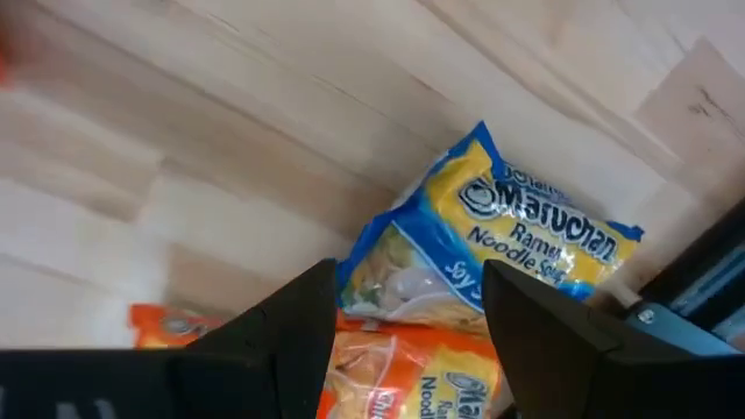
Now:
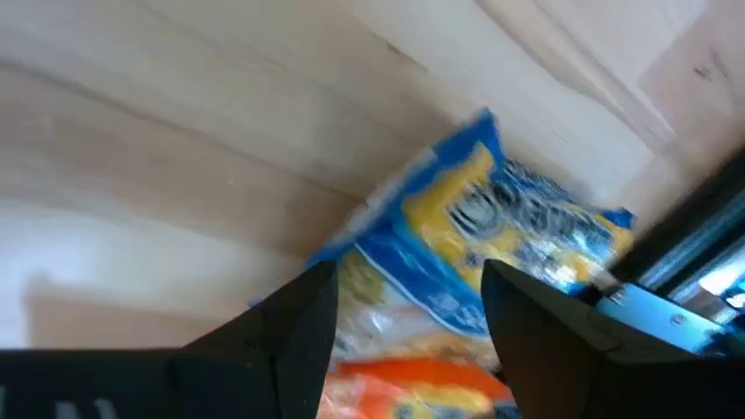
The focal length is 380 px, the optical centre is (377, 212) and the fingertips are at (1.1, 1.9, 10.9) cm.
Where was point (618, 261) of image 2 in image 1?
[642, 281]
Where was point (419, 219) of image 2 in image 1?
[436, 199]
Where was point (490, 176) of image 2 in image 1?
[493, 174]
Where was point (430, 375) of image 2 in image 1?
[449, 342]
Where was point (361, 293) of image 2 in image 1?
[395, 259]
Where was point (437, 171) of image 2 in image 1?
[446, 163]
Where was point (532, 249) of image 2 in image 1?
[532, 236]
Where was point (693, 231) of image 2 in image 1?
[718, 260]
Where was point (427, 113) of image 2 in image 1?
[449, 129]
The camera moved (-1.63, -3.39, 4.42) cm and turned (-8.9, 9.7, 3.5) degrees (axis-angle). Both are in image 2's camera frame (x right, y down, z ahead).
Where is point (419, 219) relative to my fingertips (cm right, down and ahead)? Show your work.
In image 1: (436, 199)
Lens distortion: small
Corrected for the turn = (436, 199) rotated by (8.9, -9.7, -3.5) degrees = (369, 138)
Shift in y = 138 - 219 = -81 px
Pixels from centre = 138 - 212 = -74 px
Depth = (focal length * move down - pixels from centre * move ahead) / shift = (380 * (-3.39) - (-74) * 4.42) / (-81) = (-1288.2 - (-327.08)) / (-81) = -961.12 / (-81) = 11.9 cm
Right of the camera = (x - centre x) * depth / focal length = (419 - 377) * 11.9 / 380 = 1.3 cm
Down from the camera = (y - centre y) * depth / focal length = (219 - 212) * 11.9 / 380 = 0.2 cm
From the fingertips = (right, down, depth) - fingertips = (1.3, 0.2, 11.9) - (1.1, 1.9, 10.9) = (0.2, -1.7, 1.0) cm
Is that point where the fingertips would close? maybe
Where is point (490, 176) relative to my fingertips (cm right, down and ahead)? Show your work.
In image 1: (493, 174)
Lens distortion: small
Corrected for the turn = (493, 174) rotated by (8.9, -9.7, -3.5) degrees = (423, 110)
Shift in x = 423 - 490 = -67 px
Pixels from centre = 423 - 377 = 46 px
Depth = (focal length * move right - pixels from centre * move ahead) / shift = (380 * (-1.63) - 46 * 4.42) / (-67) = (-619.4 - 203.32) / (-67) = -822.72 / (-67) = 12.3 cm
Right of the camera = (x - centre x) * depth / focal length = (490 - 377) * 12.3 / 380 = 3.7 cm
Down from the camera = (y - centre y) * depth / focal length = (176 - 212) * 12.3 / 380 = -1.2 cm
From the fingertips = (right, down, depth) - fingertips = (3.7, -1.2, 12.3) - (1.1, 1.9, 10.9) = (2.6, -3.1, 1.4) cm
Is that point where the fingertips would close? no
